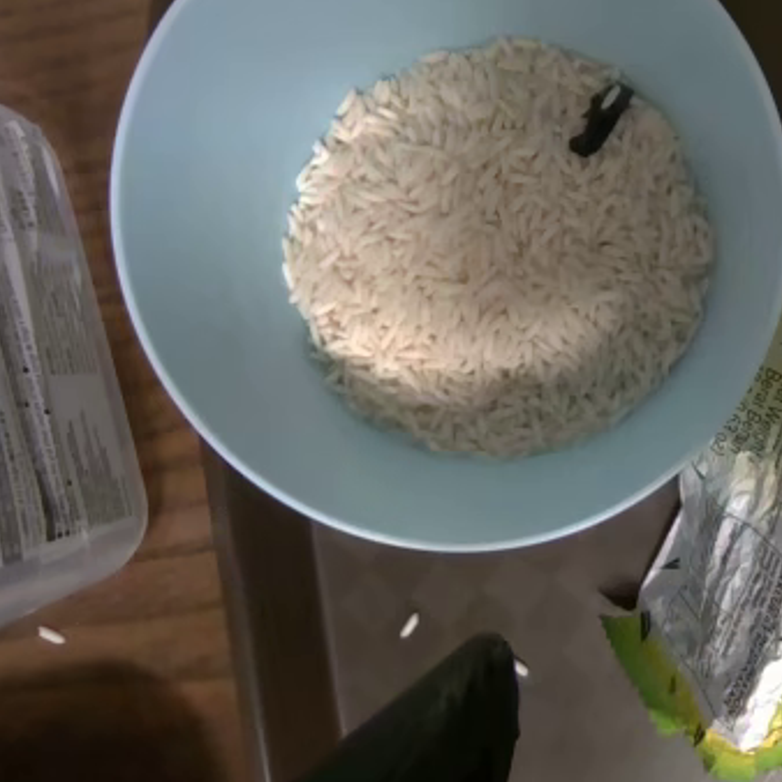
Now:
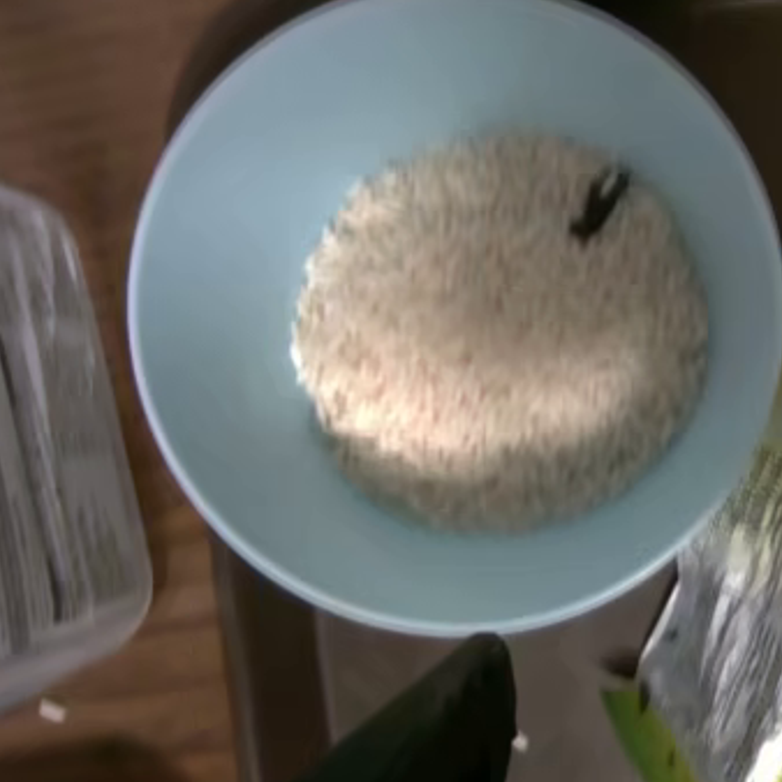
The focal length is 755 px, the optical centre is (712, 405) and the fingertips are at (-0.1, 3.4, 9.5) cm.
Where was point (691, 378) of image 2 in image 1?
[694, 301]
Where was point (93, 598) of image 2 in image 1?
[86, 517]
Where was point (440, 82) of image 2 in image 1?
out of view
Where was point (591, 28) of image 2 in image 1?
out of view
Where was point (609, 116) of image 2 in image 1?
[614, 30]
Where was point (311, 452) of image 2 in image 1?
[306, 374]
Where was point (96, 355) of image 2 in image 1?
[82, 273]
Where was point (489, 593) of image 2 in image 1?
[488, 512]
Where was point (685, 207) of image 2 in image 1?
[690, 122]
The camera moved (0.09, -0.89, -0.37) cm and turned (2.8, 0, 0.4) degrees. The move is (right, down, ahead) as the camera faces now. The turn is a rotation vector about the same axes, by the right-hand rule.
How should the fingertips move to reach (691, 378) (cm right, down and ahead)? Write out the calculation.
In image 1: (694, 301)
Lens distortion: small
Without the rotation = (694, 301) rotated by (-2.8, 0, -0.4) degrees = (694, 339)
Parallax in y = 339 - 378 = -39 px
Pixels from centre = 339 - 405 = -66 px
Depth = (focal length · move down - pixels from centre · move ahead) / parallax = (755 · (-0.89) - (-66) · (-0.37)) / (-39) = (-671.95 - 24.42) / (-39) = -696.37 / (-39) = 17.9 cm
Right of the camera = (x - centre x) · depth / focal length = (691 - 712) · 17.9 / 755 = -0.5 cm
Down from the camera = (y - centre y) · depth / focal length = (378 - 405) · 17.9 / 755 = -0.6 cm
Offset = (right, down, depth) - fingertips = (-0.5, -0.6, 17.9) - (-0.1, 3.4, 9.5) = (-0.4, -4.0, 8.4) cm
Would closing now pinch that exact spot? no
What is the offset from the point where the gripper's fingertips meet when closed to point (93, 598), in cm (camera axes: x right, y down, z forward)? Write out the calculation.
In image 1: (86, 517)
Lens distortion: small
Without the rotation = (86, 517) rotated by (-2.8, 0, -0.4) degrees = (82, 559)
Parallax in y = 559 - 598 = -39 px
Pixels from centre = 559 - 405 = 154 px
Depth = (focal length · move down - pixels from centre · move ahead) / parallax = (755 · (-0.89) - 154 · (-0.37)) / (-39) = (-671.95 - (-56.98)) / (-39) = -614.97 / (-39) = 15.8 cm
Right of the camera ≈ -13.2 cm
Down from the camera ≈ 4.1 cm
Offset = (right, down, depth) - fingertips = (-13.2, 4.1, 15.8) - (-0.1, 3.4, 9.5) = (-13.1, 0.7, 6.3) cm
Would closing now pinch that exact spot? no
